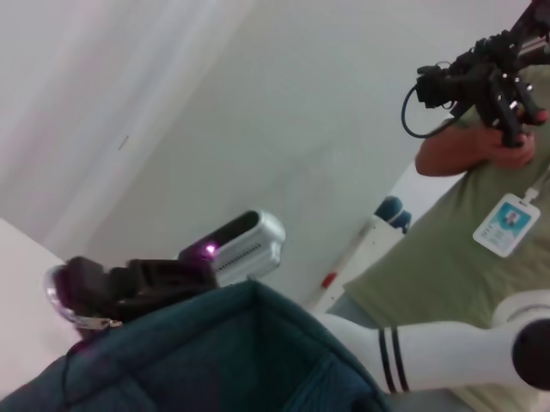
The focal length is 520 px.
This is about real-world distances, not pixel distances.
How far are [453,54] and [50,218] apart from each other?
3.806 ft

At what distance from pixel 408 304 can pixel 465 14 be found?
95.8 centimetres

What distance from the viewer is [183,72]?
3.954 feet

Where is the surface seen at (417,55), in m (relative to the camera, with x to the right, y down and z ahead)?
(0.419, -0.435, 1.497)

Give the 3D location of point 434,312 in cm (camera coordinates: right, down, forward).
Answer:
(27.7, 17.6, 88.5)

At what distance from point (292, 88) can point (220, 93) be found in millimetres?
204

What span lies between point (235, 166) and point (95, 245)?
1.517 feet

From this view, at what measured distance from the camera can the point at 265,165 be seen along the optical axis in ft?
5.03

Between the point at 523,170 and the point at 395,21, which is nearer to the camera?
the point at 523,170

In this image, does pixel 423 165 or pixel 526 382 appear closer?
pixel 526 382

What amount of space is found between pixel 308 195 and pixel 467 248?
29.69 inches

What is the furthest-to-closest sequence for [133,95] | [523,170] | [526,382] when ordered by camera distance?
1. [133,95]
2. [523,170]
3. [526,382]

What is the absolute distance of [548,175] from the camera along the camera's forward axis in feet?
2.67

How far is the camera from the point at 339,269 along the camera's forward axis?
1656 millimetres

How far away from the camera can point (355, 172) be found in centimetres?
157.6

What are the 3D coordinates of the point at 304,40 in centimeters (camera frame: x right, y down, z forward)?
(9.7, -46.3, 144.9)

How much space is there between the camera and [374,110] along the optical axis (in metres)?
1.53

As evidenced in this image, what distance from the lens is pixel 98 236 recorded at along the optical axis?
1511 mm

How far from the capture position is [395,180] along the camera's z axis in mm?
1601

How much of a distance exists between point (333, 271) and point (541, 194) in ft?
2.94

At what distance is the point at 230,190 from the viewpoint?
5.037 feet

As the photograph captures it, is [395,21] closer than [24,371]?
No

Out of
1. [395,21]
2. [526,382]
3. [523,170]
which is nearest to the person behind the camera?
[526,382]
